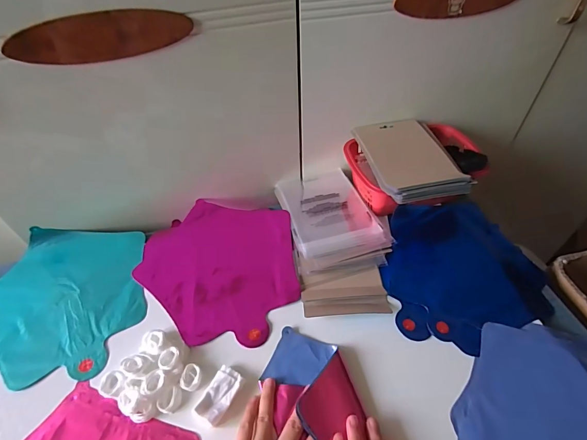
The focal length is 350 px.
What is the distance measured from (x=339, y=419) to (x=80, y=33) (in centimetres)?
50.1

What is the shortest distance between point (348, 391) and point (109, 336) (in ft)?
1.009

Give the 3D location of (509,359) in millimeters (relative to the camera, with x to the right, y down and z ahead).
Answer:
(261, 168, 411)

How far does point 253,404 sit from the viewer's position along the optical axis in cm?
38.3

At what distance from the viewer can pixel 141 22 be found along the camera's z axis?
404 mm

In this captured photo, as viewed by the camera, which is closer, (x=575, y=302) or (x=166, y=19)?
(x=166, y=19)

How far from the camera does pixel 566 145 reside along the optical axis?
1095 millimetres

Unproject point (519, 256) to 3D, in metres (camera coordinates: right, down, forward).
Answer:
(0.356, 0.057, 0.533)

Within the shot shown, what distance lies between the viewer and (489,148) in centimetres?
73.2

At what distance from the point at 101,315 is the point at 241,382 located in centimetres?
22.0

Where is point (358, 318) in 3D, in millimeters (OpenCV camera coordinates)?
(86, 128, 447)

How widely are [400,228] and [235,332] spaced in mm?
296

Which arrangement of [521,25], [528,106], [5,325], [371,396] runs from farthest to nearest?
1. [528,106]
2. [521,25]
3. [5,325]
4. [371,396]

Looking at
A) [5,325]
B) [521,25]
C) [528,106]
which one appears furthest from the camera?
[528,106]

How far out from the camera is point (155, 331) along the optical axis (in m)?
0.436

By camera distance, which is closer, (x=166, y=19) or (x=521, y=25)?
(x=166, y=19)

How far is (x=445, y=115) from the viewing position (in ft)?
2.230

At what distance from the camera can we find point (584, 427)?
14.40 inches

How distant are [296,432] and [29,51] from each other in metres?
0.496

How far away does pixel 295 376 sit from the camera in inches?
16.00

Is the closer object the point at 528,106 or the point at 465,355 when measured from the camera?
the point at 465,355

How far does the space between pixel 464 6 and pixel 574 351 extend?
48.8 cm

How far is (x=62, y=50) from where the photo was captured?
0.390 m
